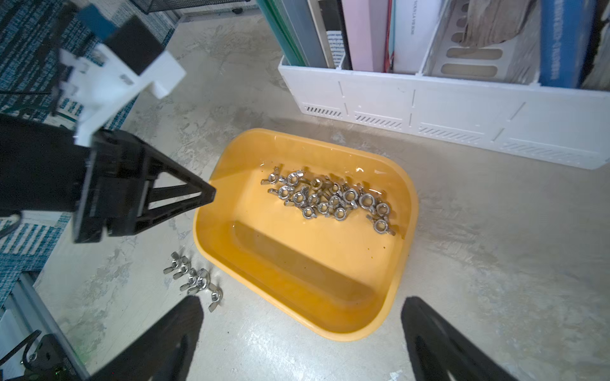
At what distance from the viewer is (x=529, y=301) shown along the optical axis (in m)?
0.19

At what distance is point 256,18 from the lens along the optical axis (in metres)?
0.48

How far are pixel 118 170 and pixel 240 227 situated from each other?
0.18 metres

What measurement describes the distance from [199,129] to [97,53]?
293 millimetres

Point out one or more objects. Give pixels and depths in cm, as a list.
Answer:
- white divided file holder (462,122): 21.9 cm

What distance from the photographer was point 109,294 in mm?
390

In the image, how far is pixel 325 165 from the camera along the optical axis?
0.28 meters

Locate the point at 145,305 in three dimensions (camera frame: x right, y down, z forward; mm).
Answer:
(-255, 180, 352)

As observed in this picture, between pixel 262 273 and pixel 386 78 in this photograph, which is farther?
pixel 262 273

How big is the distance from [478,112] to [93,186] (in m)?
0.33

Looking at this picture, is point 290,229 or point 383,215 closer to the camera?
point 383,215

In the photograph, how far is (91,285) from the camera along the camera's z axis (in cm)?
41.6

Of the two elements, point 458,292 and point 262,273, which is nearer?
point 458,292

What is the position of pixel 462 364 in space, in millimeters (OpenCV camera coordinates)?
(47, 48, 62)

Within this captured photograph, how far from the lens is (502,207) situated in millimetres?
220

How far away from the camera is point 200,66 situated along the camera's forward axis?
19.85 inches

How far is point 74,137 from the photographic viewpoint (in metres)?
0.15

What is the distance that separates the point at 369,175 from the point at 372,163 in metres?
0.03
